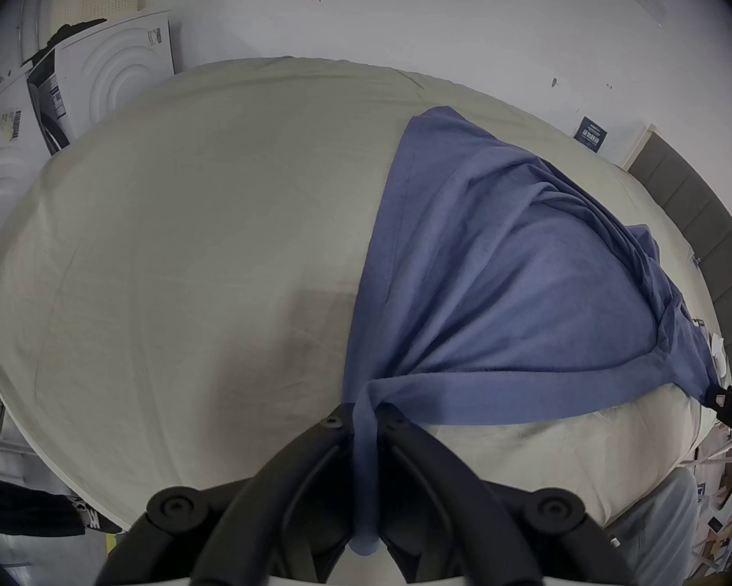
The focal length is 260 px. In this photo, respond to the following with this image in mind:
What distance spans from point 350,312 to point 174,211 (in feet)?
0.599

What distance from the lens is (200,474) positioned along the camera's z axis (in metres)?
0.097

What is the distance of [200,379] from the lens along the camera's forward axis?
0.122 meters

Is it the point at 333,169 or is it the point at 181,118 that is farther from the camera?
the point at 181,118

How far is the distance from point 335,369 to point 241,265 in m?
0.095

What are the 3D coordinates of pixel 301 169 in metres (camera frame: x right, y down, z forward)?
(-0.061, -0.117, 0.220)

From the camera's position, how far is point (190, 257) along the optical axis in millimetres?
159

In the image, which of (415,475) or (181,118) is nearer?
(415,475)

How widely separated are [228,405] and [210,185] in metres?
0.194

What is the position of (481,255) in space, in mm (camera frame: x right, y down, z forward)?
(89, -29, 182)

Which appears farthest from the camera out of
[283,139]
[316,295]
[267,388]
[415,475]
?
[283,139]

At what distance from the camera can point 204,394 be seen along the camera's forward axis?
119mm

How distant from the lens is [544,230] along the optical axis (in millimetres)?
220

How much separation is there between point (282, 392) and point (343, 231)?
11.9cm

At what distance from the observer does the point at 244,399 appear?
12.3 centimetres

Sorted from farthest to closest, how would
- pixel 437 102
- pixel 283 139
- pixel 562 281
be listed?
pixel 437 102 → pixel 283 139 → pixel 562 281

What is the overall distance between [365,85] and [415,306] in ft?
1.678

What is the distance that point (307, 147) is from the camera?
24.3 cm

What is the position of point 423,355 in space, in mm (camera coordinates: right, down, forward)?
(35, 38, 150)

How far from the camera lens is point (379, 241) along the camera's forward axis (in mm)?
185

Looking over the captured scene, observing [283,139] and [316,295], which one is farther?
[283,139]

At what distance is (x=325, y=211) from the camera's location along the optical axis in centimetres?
19.5

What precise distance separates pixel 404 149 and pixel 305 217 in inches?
5.90
